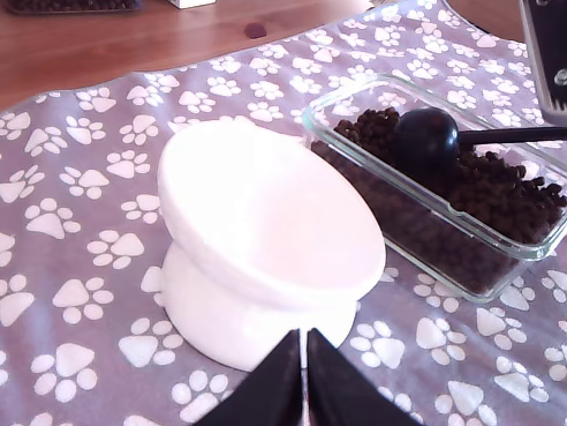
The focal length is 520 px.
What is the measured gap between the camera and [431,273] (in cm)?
35.1

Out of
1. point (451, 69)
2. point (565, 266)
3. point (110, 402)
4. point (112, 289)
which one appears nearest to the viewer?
point (110, 402)

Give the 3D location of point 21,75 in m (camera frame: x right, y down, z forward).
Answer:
(-0.225, -0.118, 0.456)

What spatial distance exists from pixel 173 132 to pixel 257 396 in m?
0.355

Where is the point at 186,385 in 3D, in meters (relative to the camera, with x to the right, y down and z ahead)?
(-0.050, 0.089, 0.267)

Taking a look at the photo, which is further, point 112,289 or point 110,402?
point 112,289

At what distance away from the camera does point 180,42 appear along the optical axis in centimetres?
55.3

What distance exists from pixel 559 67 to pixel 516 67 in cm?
43.9

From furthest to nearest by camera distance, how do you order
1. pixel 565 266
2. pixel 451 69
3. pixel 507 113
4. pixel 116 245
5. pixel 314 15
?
pixel 314 15, pixel 451 69, pixel 507 113, pixel 565 266, pixel 116 245

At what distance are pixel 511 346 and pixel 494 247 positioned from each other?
0.228 feet

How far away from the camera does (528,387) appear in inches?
11.73

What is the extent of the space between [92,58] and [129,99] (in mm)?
89

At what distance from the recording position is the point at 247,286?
0.231 meters

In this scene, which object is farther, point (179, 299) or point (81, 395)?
point (179, 299)

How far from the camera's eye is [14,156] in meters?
0.372

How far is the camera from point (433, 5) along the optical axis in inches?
28.73

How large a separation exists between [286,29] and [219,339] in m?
0.454

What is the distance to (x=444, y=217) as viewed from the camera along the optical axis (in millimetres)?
312

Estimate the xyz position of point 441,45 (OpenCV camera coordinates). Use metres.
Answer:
(0.196, -0.206, 0.655)

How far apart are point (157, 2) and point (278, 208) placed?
1.335 ft

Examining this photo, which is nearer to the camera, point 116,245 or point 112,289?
point 112,289

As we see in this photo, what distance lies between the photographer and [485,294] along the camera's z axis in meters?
0.336

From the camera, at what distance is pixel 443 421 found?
10.82 inches
